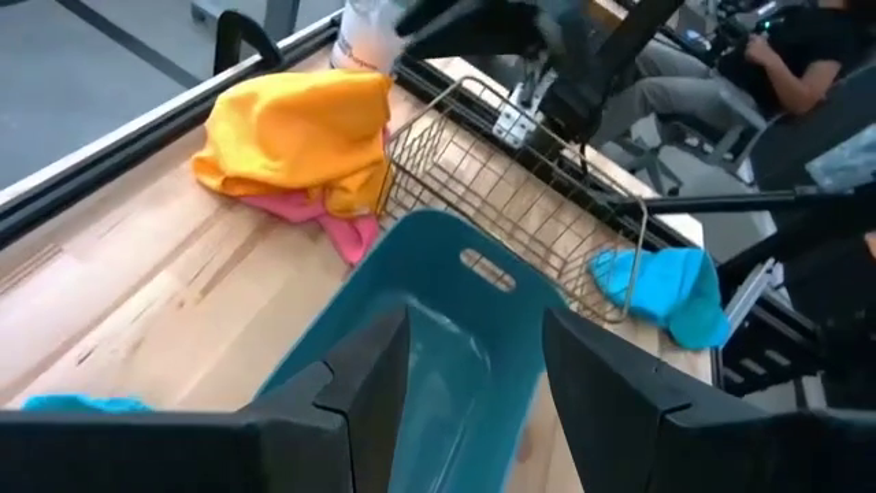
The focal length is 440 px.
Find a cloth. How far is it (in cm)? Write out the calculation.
Pixel: (293, 125)
Edges: (206, 133), (382, 146)
Size in pixels = sqrt((382 - 206)^2 + (146 - 133)^2) = 176 px
Actual size: about 17.5 cm
Distance from the camera = focal length * actual size / size in pixels = 440 * 17.5 / 176 = 43.8 cm
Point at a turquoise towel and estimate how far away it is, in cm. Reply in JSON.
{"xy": [676, 293], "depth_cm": 60.4}
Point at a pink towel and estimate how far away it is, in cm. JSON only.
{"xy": [353, 232], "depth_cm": 49.7}
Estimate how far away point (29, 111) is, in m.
1.32
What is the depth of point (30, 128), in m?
1.30
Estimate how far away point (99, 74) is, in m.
1.49
